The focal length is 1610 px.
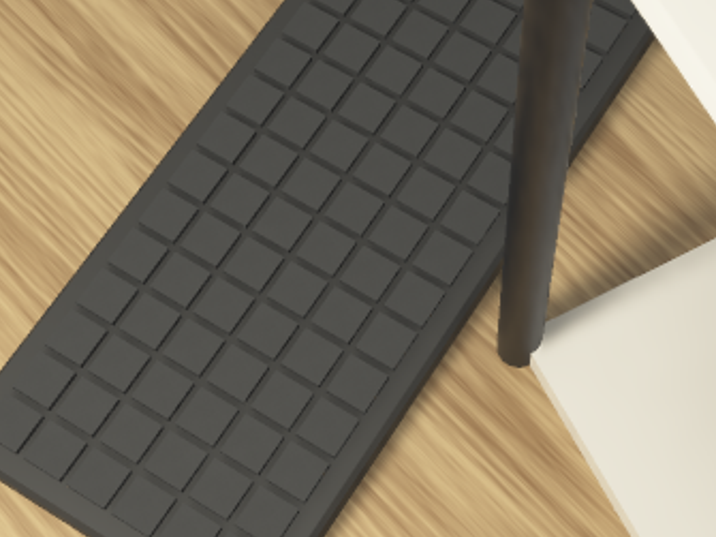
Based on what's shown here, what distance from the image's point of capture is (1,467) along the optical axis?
560 millimetres

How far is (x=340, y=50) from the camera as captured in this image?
62.1 centimetres

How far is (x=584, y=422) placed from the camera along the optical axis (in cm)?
55.9

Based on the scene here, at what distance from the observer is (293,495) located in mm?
547

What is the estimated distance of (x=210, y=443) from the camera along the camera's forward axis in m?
0.56

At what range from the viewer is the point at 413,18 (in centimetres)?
62.5

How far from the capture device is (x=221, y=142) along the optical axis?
0.61 m
